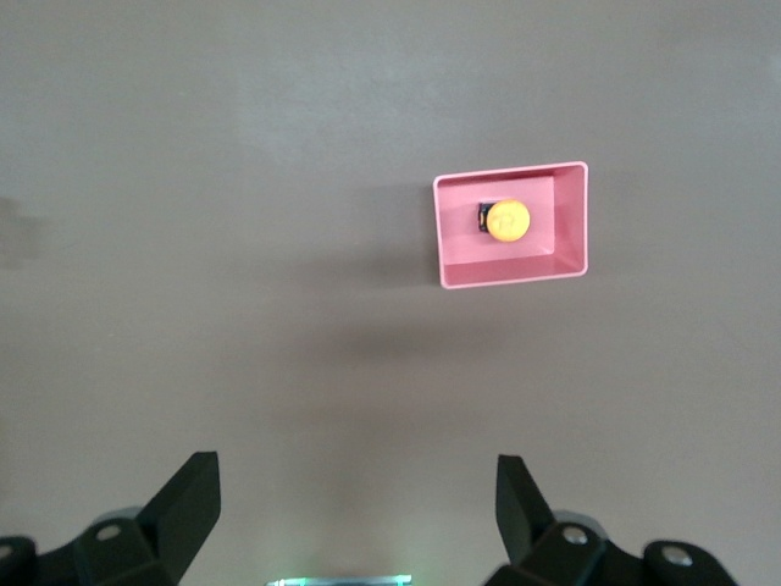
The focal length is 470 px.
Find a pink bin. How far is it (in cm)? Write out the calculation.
Position in the image: (552, 250)
Edges: (438, 232), (585, 218)
Apparent span = sqrt((585 - 438)**2 + (232 - 218)**2) = 148 px
Physical span ~ 15.0 cm
Depth = focal length * physical span / apparent span = 470 * 15.0 / 148 = 47.6 cm
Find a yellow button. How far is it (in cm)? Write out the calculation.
Position in the image: (508, 220)
Edges: (487, 220), (530, 220)
Apparent span = 530 - 487 = 43 px
Physical span ~ 3.9 cm
Depth = focal length * physical span / apparent span = 470 * 3.9 / 43 = 42.6 cm
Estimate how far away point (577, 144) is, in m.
0.496
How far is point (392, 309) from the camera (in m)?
0.540
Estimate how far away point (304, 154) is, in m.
0.495
